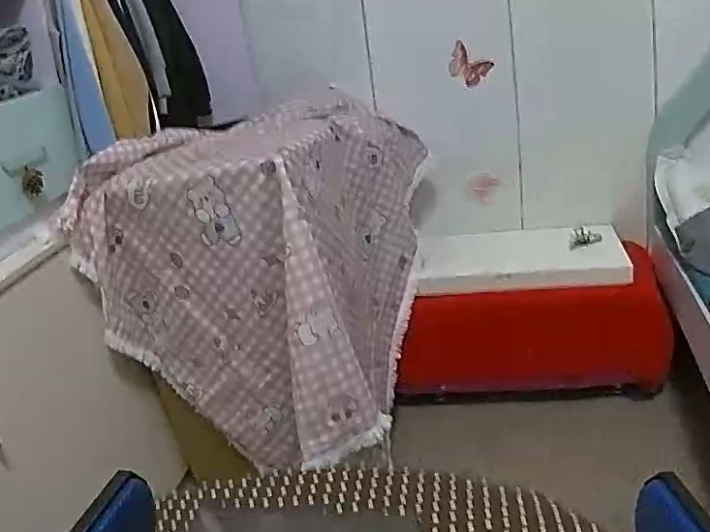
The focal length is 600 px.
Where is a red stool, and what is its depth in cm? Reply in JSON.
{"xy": [558, 337], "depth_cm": 148.2}
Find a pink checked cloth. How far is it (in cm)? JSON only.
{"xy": [251, 258], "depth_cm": 106.6}
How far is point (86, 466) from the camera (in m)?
1.074
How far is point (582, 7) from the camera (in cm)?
140.5
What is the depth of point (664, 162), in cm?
150.2
